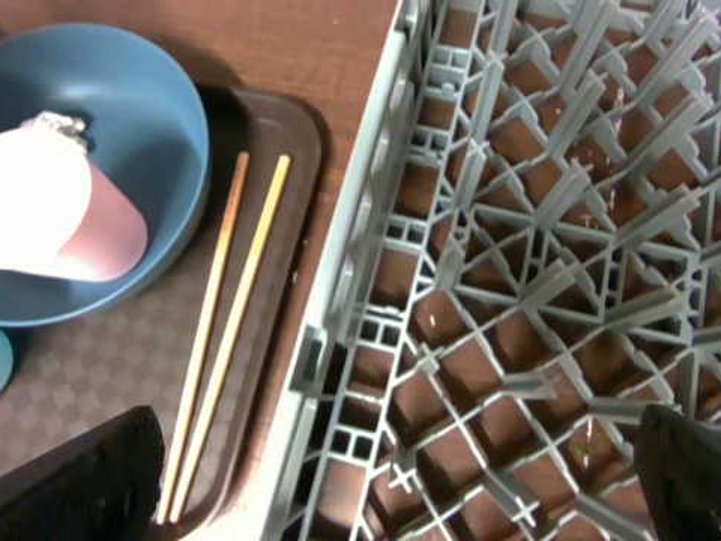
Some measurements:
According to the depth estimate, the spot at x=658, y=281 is 0.285 m from the camera.
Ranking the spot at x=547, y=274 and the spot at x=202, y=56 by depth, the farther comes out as the spot at x=202, y=56.
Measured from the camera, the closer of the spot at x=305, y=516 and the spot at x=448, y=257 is the spot at x=448, y=257.
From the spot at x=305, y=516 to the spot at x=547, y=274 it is 0.187 m.
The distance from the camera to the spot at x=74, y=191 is 0.256 m.
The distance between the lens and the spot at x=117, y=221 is 0.287 m.
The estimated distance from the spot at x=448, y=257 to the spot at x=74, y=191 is 0.192 m.
